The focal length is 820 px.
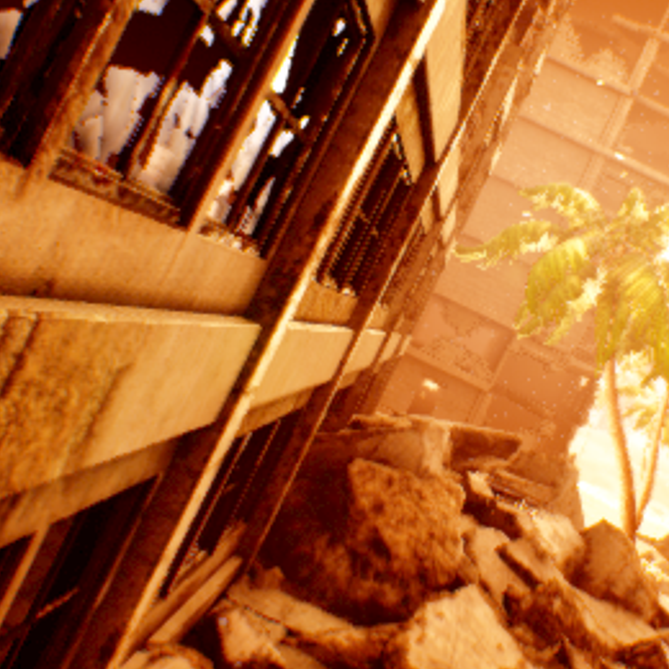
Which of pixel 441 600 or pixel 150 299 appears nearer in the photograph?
pixel 150 299

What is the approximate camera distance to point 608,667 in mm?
10466

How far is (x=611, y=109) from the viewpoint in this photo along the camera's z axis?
122 feet

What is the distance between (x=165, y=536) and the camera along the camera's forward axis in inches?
217

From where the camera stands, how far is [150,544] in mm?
5521

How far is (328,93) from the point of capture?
5073 millimetres

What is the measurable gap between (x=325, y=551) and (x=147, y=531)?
609cm

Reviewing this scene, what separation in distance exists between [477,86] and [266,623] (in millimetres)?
6855

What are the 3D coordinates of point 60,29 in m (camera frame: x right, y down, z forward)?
(-0.71, -0.83, 2.32)

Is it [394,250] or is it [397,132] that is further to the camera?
[394,250]

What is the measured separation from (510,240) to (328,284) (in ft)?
57.3

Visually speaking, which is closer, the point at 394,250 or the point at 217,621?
the point at 217,621

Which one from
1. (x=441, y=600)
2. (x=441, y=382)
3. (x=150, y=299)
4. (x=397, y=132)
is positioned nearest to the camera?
(x=150, y=299)

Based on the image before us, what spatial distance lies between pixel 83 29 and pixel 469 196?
1831 centimetres

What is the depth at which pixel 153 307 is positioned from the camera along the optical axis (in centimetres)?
381

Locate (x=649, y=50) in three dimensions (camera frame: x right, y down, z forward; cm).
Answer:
(1512, -1357, 3665)

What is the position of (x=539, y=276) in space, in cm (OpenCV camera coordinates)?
(560, -158, 2145)

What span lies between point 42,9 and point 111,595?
4.15 metres

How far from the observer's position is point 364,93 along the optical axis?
5324 millimetres

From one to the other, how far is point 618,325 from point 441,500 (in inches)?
481

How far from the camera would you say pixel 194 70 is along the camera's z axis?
14002 millimetres

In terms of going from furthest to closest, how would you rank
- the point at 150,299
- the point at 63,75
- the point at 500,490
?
the point at 500,490
the point at 150,299
the point at 63,75

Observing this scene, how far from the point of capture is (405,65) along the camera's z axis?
5.30m
